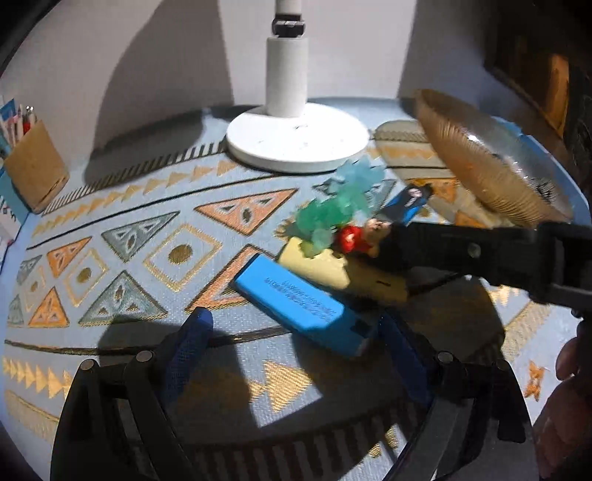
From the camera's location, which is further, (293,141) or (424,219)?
(293,141)

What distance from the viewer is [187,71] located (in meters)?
0.211

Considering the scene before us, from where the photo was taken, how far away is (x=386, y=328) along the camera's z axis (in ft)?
0.336

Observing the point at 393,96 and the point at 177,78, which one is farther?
the point at 393,96

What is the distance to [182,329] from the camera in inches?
3.43

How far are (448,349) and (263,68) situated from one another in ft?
1.178

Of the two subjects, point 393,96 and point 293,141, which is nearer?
point 293,141

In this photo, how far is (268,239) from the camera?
153 mm

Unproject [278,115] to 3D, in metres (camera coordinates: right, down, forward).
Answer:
(-0.017, -0.152, 0.233)

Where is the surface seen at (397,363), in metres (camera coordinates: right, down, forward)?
(0.047, 0.052, 0.084)

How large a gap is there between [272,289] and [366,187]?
0.119m

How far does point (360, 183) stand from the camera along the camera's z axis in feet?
0.579

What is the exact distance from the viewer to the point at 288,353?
0.110 meters

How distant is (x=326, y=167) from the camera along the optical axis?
189mm

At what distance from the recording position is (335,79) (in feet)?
0.874

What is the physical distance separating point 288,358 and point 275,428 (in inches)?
1.56

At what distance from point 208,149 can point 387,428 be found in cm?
28.5

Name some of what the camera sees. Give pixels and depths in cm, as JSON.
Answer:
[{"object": "blue lighter", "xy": [302, 305], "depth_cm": 11.4}, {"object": "bowl", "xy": [481, 167], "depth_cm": 13.4}, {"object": "yellow lighter", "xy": [333, 268], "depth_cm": 12.7}, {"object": "patterned mat", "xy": [155, 259], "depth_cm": 14.1}]
